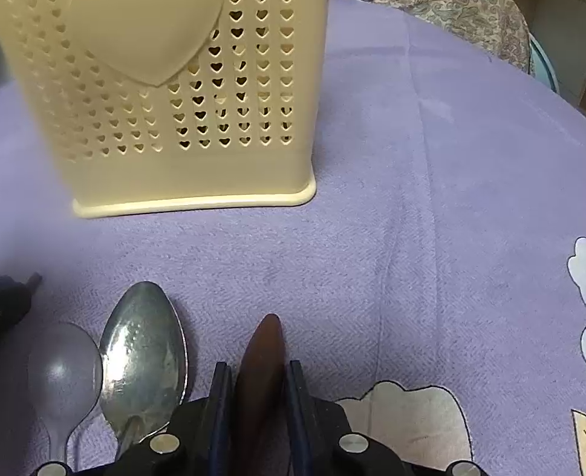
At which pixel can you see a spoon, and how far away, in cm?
(257, 360), 11.5 cm

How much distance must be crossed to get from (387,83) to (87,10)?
0.826 feet

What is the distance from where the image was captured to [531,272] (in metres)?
0.165

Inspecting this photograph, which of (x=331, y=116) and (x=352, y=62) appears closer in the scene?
(x=331, y=116)

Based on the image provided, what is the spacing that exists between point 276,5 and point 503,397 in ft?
0.553

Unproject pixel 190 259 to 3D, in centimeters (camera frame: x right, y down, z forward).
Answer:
(-4.6, 0.9, 16.1)

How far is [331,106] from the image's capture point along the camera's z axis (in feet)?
0.855

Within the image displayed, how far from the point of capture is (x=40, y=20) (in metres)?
0.100

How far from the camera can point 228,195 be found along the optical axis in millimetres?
183

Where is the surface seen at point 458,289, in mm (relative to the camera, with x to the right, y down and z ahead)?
(75, 21, 156)

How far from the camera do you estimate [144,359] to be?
110 millimetres

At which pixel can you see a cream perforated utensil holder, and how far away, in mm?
(159, 70), 127 mm

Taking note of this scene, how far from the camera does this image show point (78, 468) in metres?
0.095

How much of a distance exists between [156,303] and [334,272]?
75 millimetres

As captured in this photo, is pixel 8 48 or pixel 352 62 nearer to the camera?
pixel 8 48

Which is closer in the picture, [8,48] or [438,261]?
[8,48]

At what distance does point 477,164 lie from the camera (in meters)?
0.224

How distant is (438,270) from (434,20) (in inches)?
25.82

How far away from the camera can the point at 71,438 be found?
102 millimetres
